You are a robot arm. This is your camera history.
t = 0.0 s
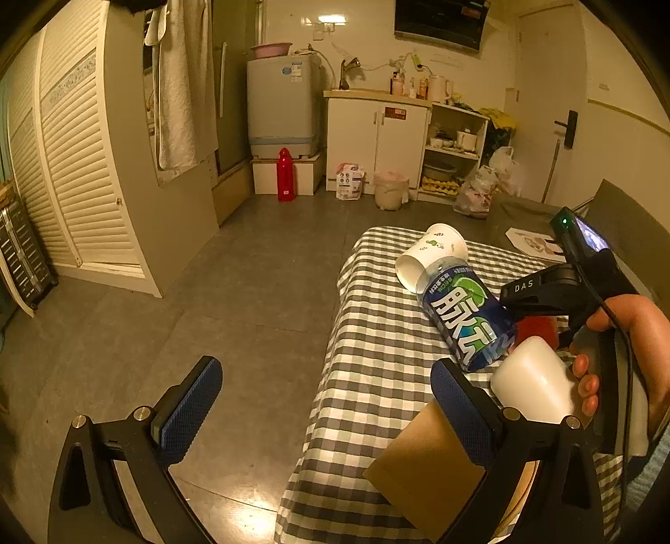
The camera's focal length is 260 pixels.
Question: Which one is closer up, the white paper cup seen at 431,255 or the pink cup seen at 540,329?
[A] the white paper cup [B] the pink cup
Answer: [B]

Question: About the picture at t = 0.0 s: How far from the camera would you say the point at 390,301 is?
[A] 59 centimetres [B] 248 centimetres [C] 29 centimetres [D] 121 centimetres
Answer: [C]

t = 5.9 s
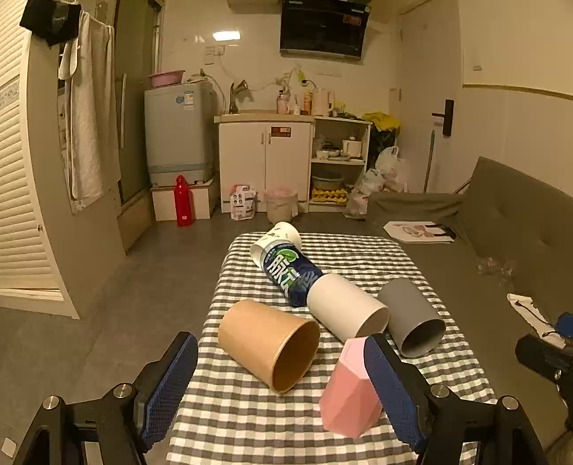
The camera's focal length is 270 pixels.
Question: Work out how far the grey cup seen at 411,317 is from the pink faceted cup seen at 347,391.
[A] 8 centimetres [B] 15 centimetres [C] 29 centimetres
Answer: [B]

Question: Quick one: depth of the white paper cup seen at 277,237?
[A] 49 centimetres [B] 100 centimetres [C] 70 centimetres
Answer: [A]

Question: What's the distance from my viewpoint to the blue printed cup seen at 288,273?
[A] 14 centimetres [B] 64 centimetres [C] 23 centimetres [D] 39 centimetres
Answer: [D]

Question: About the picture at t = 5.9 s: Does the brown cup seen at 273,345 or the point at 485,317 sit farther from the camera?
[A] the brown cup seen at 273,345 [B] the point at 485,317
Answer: [B]

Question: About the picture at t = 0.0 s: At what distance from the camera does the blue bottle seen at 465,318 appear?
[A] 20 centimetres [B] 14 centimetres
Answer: [A]

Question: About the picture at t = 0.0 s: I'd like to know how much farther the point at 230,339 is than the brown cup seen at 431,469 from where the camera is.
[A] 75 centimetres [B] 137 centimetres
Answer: [A]

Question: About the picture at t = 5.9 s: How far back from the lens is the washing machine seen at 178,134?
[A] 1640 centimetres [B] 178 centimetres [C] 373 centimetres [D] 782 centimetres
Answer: [B]

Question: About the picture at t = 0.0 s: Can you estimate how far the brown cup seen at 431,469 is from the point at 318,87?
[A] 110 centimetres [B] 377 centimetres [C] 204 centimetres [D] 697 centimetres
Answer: [C]

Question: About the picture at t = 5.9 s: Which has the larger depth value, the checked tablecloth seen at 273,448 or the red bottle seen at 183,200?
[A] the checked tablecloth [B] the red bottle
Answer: [B]

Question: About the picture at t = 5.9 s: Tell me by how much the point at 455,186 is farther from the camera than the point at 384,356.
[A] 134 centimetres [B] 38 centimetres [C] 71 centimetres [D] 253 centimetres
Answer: [A]

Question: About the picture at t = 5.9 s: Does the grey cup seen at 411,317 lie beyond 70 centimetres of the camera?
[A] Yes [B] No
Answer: [B]

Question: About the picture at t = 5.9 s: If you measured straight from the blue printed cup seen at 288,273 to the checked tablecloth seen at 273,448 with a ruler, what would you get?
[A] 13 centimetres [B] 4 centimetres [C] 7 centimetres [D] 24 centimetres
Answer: [D]

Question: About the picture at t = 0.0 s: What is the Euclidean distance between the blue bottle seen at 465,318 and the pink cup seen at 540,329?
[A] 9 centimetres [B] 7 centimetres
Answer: [A]

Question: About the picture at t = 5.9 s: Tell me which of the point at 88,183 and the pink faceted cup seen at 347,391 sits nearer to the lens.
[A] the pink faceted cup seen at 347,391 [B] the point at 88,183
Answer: [A]

